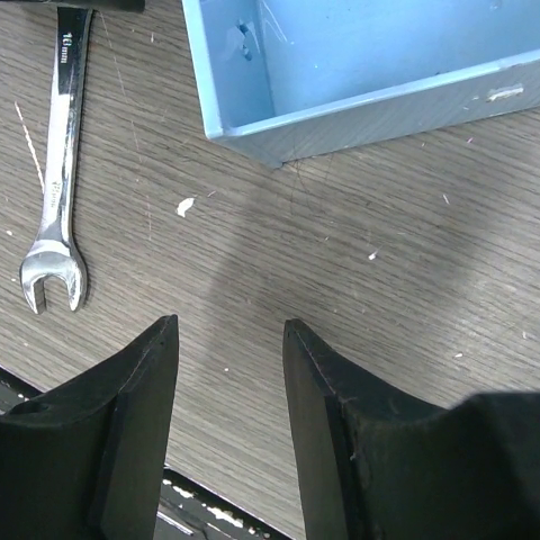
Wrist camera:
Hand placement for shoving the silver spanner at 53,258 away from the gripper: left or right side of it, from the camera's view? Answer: right
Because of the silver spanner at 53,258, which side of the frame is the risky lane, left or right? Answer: left
